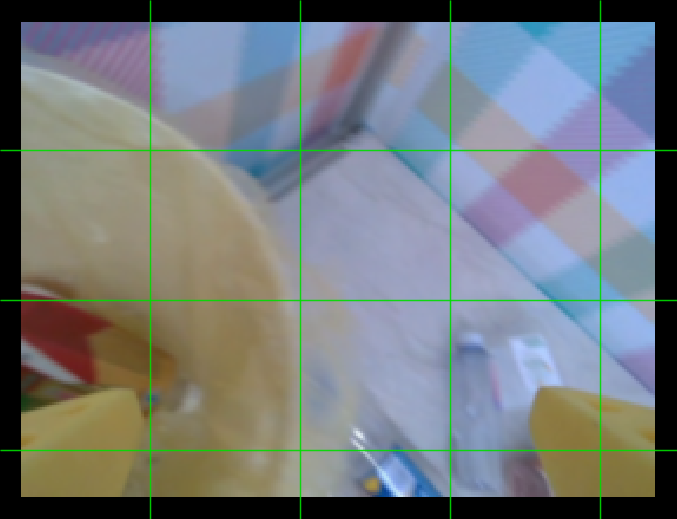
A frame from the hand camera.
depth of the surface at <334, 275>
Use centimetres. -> Estimated at 52.1 cm.
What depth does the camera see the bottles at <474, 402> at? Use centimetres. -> 45.3 cm.
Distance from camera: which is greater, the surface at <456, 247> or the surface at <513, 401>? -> The surface at <456, 247> is deeper.
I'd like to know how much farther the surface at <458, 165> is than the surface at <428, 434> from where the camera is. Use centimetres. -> That's about 16.1 cm.
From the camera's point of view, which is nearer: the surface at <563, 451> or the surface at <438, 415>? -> The surface at <563, 451> sits closer.
